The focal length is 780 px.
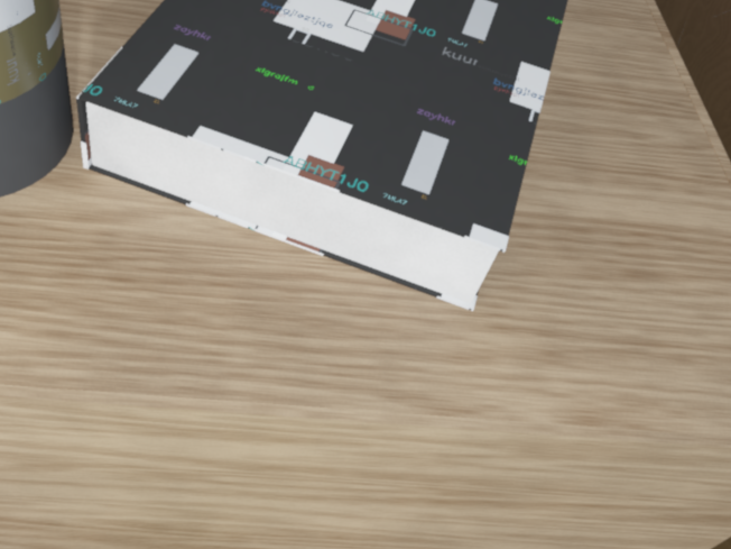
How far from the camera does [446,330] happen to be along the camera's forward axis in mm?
271

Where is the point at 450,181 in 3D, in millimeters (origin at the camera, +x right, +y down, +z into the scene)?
(29, -32, 268)

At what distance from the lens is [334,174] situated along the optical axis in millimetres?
259

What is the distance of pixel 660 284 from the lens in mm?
306

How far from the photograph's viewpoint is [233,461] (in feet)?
0.863

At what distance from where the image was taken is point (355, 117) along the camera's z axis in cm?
27.9

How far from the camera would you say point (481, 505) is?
0.300 m

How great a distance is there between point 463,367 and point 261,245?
0.083 meters

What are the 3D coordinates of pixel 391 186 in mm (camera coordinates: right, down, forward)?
(9, -29, 261)

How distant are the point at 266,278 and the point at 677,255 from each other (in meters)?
0.165

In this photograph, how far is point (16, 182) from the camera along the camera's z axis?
267 mm

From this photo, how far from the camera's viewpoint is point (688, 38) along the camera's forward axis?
72.9cm

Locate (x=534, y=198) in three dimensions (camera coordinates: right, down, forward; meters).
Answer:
(0.068, -0.031, 0.322)

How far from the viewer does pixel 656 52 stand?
408 mm
